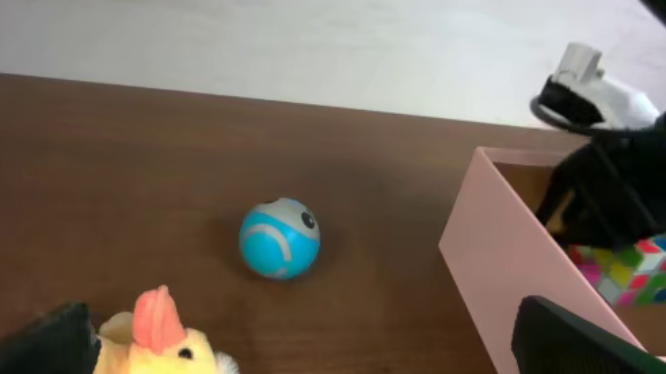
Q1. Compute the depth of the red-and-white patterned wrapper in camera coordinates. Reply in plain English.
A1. I can't tell, because I don't see any red-and-white patterned wrapper.

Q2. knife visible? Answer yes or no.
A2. no

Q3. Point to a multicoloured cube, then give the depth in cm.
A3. <650, 266>, 35.4 cm

